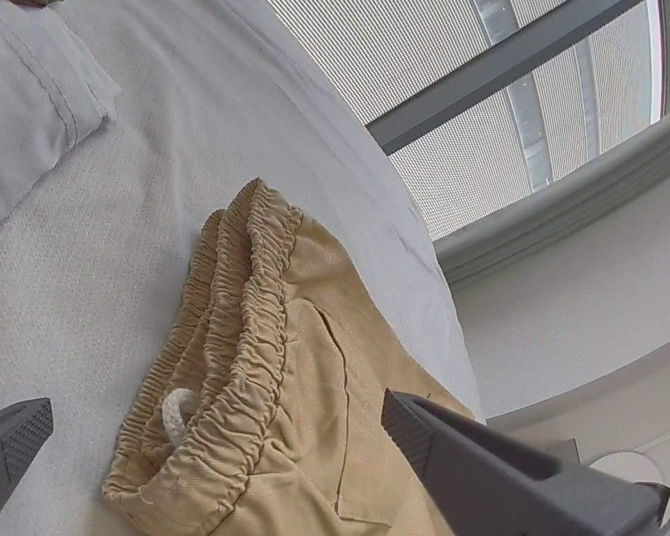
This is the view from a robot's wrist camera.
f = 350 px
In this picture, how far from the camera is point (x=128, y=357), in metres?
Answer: I'd estimate 0.121 m.
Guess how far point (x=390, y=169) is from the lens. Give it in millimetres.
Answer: That's 1280 mm.
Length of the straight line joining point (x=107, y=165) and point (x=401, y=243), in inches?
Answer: Around 26.8 in.
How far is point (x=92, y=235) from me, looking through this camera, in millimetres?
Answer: Maybe 123 mm.
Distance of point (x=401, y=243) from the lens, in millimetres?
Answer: Around 775 mm.
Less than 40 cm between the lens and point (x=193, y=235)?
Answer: yes
